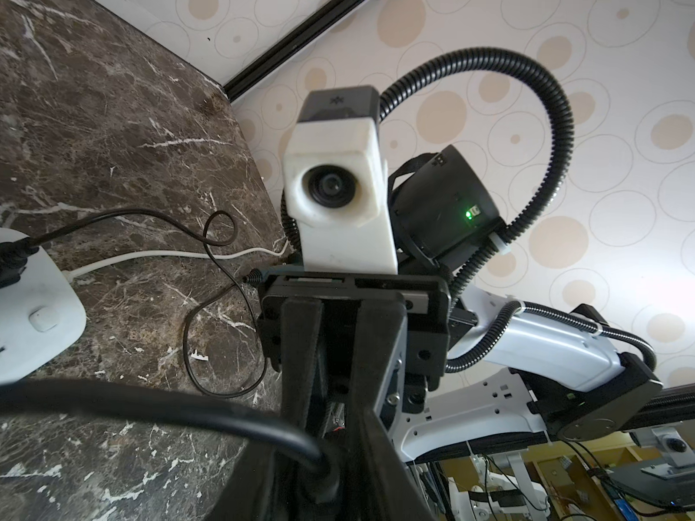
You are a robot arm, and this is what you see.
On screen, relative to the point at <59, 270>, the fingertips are lower.
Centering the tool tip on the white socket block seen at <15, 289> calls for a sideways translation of 0.214 metres to the left.
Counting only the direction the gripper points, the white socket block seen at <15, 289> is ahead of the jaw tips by 0.115 metres.
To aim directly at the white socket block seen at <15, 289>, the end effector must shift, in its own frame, down.
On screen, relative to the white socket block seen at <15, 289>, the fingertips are lower.
